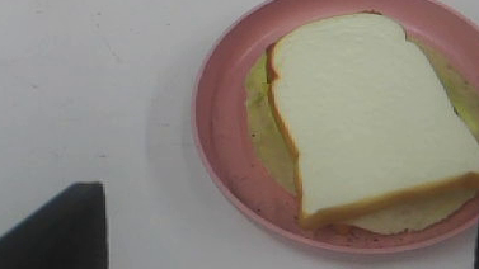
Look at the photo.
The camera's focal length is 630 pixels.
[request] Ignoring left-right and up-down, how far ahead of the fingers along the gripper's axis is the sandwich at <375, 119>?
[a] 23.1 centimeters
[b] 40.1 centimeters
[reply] a
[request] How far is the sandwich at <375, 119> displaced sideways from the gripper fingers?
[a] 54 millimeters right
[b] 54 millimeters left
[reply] a
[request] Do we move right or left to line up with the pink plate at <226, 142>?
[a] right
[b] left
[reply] b
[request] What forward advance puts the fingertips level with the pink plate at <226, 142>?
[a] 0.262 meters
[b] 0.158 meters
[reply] a
